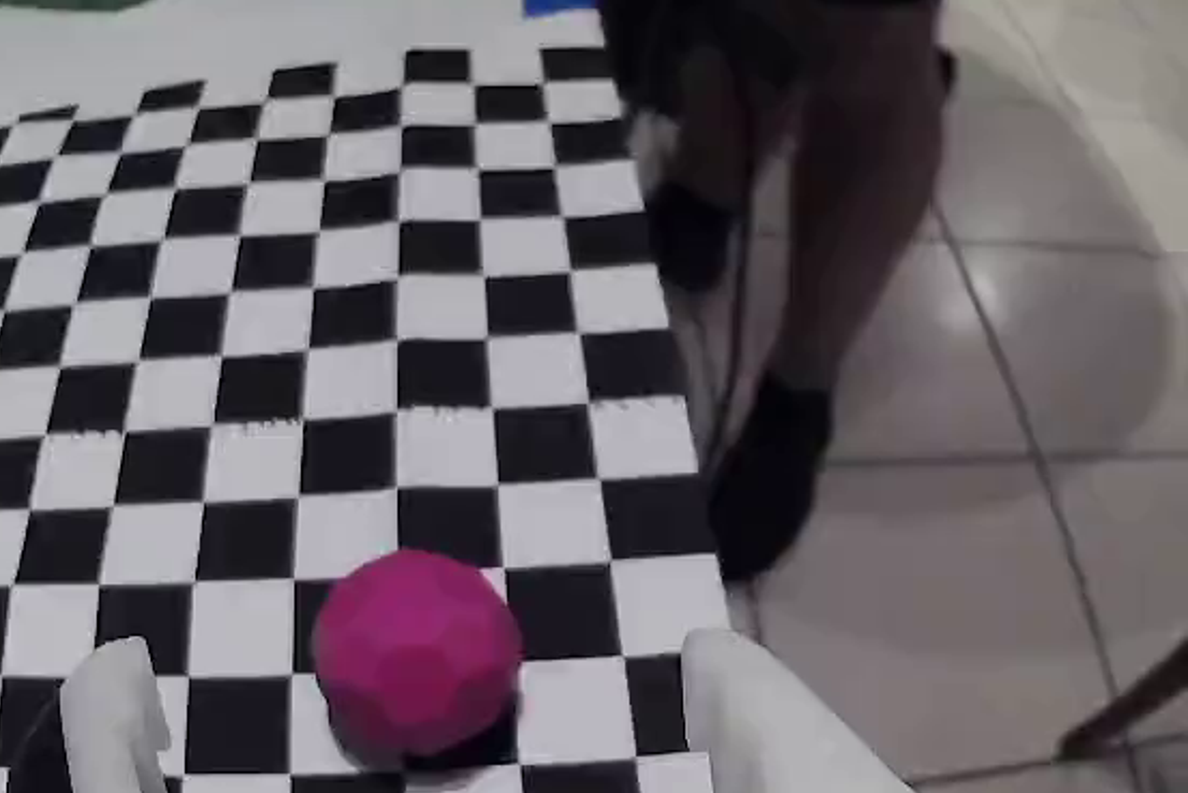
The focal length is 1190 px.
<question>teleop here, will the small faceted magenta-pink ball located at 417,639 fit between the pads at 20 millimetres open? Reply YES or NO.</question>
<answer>NO</answer>
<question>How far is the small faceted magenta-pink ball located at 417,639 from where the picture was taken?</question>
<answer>175 millimetres</answer>
